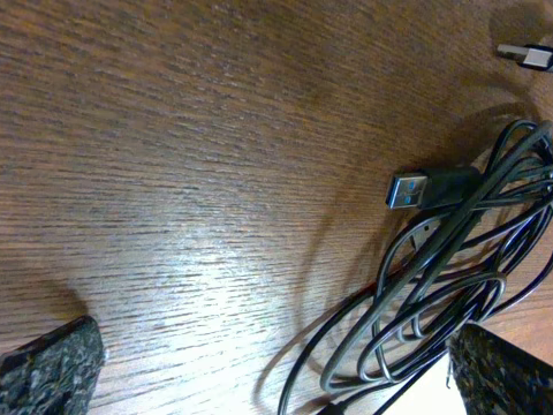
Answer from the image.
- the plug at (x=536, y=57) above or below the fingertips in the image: above
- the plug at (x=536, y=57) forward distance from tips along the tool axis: 77 mm
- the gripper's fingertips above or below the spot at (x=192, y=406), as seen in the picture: above
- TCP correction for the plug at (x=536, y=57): right by 93 mm, up by 62 mm
